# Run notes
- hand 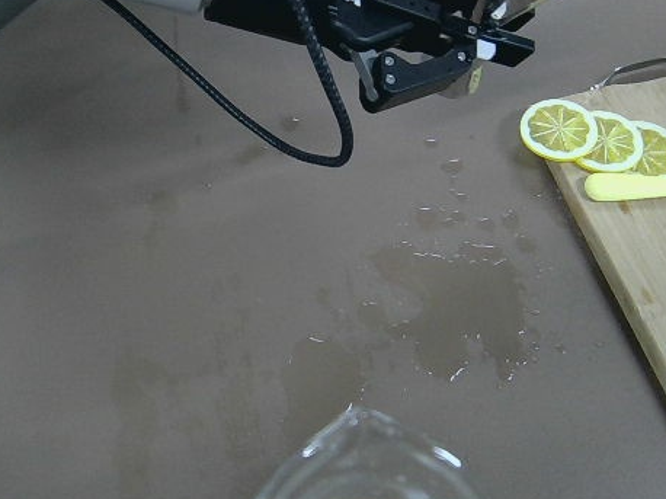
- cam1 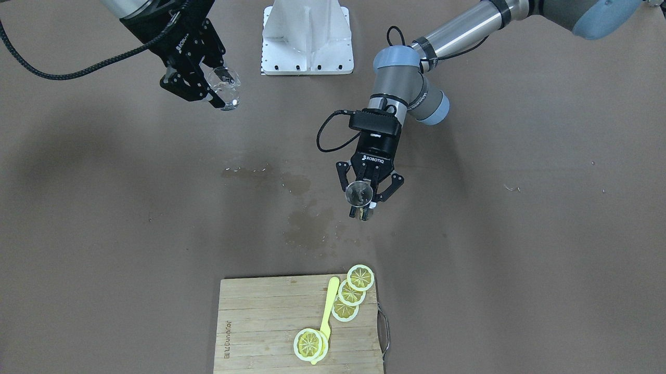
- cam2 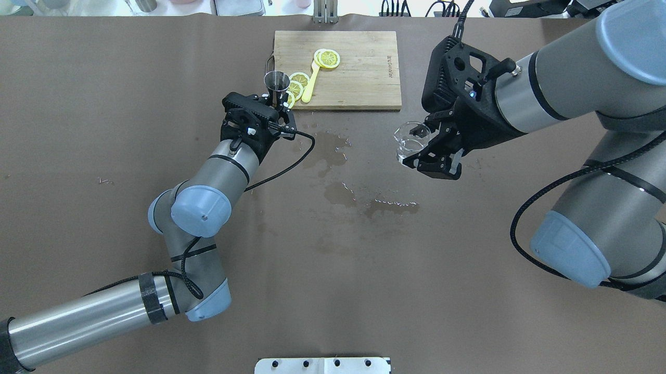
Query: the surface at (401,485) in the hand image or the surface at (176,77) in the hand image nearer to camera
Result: That would be the surface at (401,485) in the hand image.
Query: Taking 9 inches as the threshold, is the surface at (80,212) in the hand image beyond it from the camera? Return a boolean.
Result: True
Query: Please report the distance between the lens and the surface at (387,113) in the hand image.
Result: Depth: 22.3 inches.
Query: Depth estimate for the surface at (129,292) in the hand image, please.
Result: Approximately 19.5 inches.
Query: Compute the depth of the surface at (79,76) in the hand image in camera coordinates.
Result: Roughly 22.5 inches.
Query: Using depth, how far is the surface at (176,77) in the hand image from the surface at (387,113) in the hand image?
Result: Around 7.3 inches.
